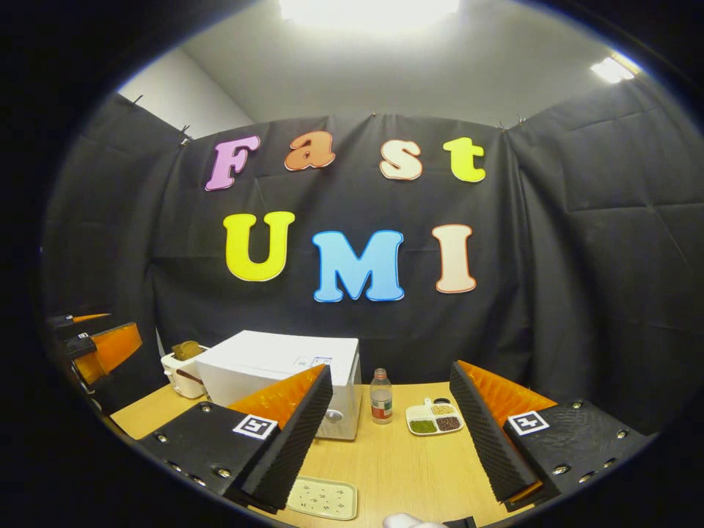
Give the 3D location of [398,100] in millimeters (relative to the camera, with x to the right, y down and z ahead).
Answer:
(322, -1616, 1520)

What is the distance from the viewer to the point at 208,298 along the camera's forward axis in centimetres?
90.1

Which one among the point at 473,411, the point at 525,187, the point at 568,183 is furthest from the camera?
the point at 525,187

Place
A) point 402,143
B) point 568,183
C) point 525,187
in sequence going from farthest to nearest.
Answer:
point 402,143 → point 525,187 → point 568,183

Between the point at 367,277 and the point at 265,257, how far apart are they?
1.367 ft

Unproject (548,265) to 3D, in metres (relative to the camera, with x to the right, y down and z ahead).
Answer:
(0.684, 0.002, 0.605)

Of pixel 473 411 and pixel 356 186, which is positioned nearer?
pixel 473 411

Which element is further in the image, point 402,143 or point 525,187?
point 402,143

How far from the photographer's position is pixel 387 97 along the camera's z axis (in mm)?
1543

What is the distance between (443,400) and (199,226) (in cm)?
125.2

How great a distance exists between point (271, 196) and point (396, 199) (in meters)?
0.52

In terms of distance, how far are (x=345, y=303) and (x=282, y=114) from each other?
2013mm

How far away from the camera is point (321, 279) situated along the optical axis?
2.840 feet

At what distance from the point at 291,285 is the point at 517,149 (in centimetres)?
123.6

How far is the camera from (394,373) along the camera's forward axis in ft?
2.61

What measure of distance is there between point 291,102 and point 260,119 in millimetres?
340

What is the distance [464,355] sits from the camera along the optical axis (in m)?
0.77

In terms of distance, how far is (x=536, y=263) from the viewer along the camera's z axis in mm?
656

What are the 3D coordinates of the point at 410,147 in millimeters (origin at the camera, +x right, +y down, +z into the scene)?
(239, -594, 903)

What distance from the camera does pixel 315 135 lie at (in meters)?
0.93

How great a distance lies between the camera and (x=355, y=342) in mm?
639

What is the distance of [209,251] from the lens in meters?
0.92
